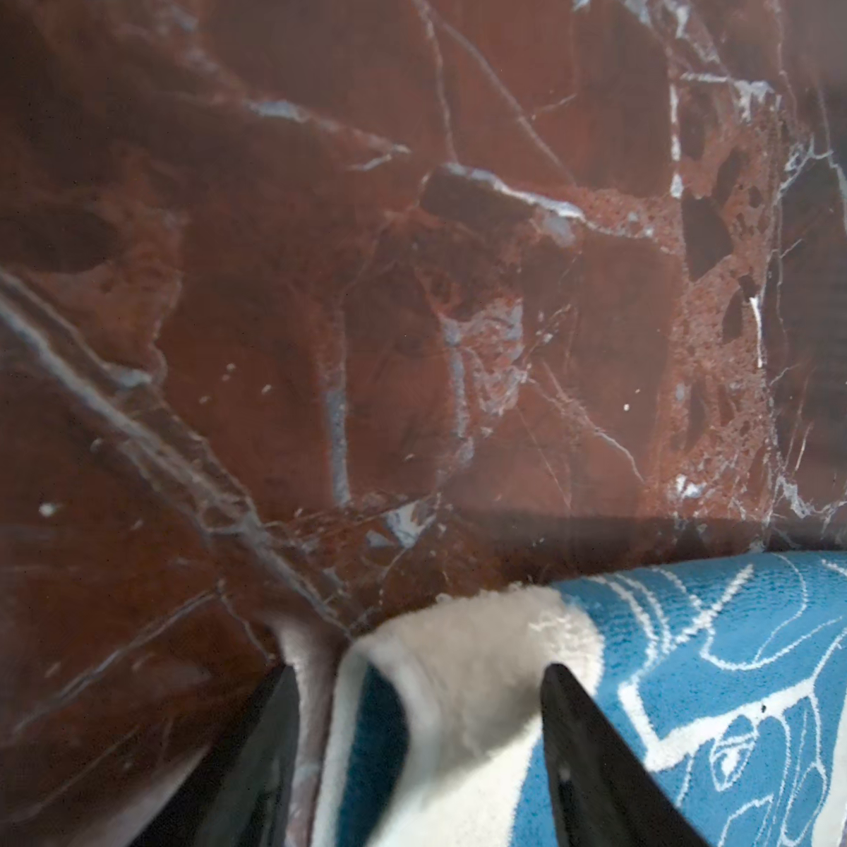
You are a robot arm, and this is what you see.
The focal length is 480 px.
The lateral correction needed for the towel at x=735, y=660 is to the right.
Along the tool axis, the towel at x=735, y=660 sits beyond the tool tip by 5.4 centimetres.
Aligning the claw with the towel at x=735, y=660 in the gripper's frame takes 11.5 centimetres right and 6.1 centimetres down.
